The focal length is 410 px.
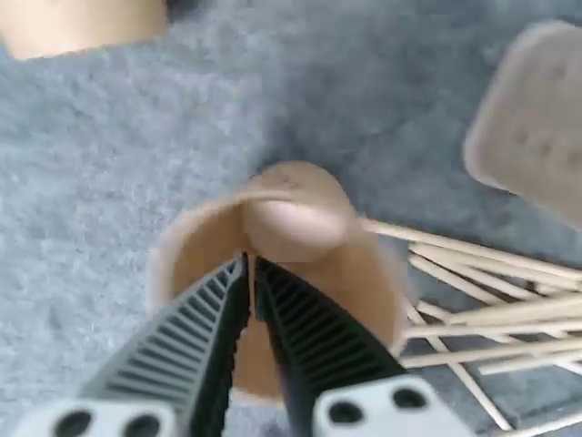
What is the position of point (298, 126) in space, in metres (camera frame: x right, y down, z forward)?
(0.008, -0.041, 0.192)

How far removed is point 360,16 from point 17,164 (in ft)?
0.555

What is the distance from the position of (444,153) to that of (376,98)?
1.63 inches

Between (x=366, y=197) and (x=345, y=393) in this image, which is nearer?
(x=345, y=393)

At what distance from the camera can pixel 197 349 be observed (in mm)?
92

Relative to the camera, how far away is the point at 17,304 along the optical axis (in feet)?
0.744

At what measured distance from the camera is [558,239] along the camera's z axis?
20.8 cm

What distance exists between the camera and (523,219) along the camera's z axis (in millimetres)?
204

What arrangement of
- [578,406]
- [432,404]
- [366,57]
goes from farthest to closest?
[578,406], [366,57], [432,404]

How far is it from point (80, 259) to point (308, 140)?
0.132 m

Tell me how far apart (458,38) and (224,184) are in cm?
12.2

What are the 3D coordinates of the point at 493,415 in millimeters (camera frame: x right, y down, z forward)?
(127, 121, 250)

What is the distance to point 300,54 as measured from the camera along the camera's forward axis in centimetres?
18.1

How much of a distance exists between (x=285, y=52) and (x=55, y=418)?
157mm

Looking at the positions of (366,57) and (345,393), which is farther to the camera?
(366,57)

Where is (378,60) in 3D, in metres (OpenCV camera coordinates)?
(0.042, -0.067, 0.181)

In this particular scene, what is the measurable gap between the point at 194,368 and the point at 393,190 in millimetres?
141

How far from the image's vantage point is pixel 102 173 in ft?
0.643

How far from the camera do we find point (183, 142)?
0.195 metres

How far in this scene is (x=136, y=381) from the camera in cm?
8.4

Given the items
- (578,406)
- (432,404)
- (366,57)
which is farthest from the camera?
(578,406)

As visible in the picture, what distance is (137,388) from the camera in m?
0.082

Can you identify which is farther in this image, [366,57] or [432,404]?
[366,57]
